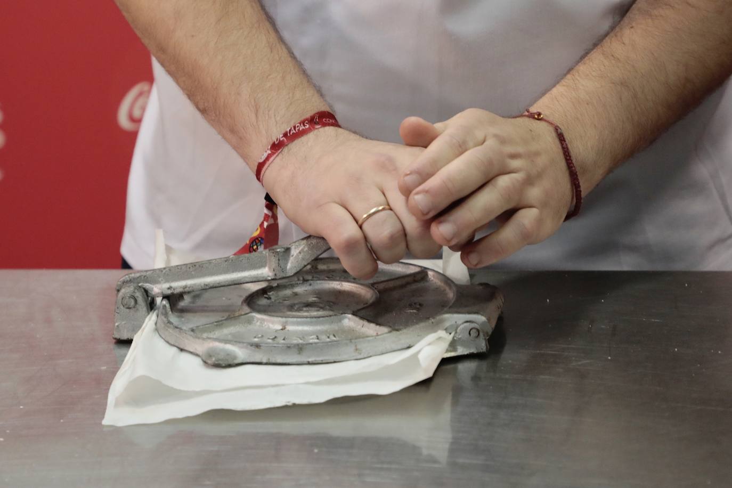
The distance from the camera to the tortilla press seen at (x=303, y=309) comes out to seventy-four centimetres.
